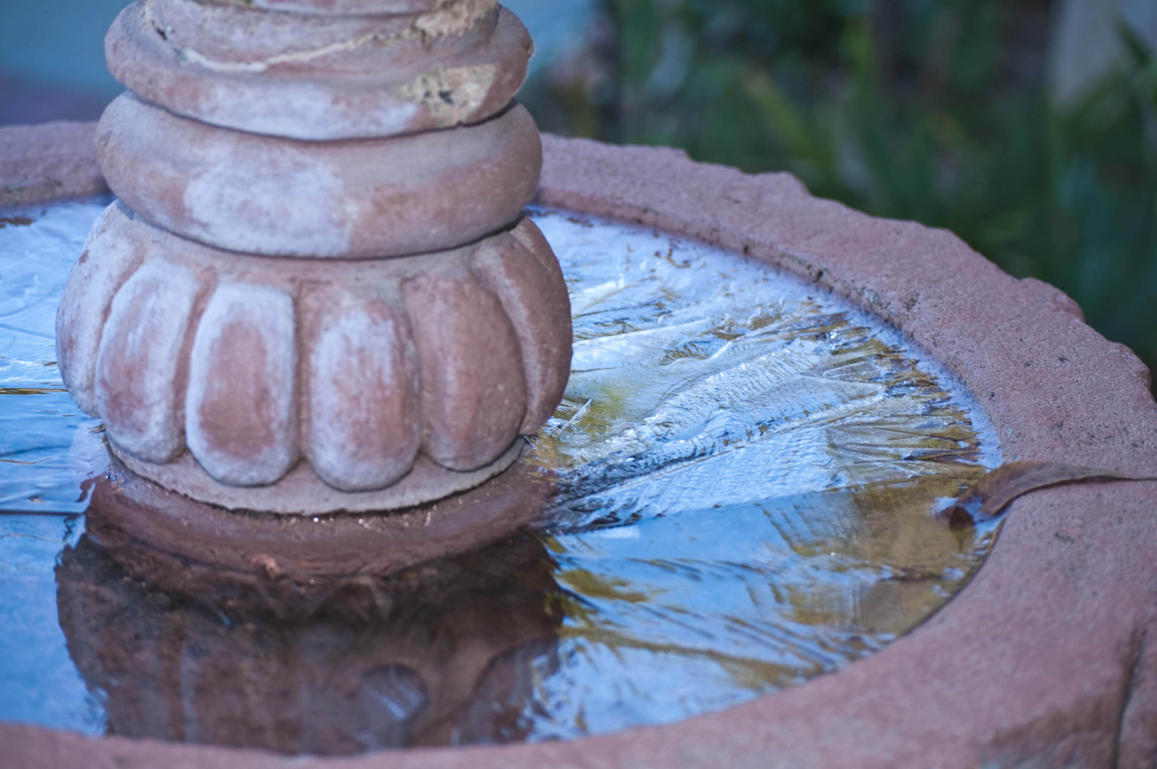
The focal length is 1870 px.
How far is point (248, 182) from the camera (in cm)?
86.0
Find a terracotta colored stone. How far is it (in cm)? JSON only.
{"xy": [311, 367], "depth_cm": 87.6}
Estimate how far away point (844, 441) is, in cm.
103.0
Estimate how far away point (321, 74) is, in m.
0.850
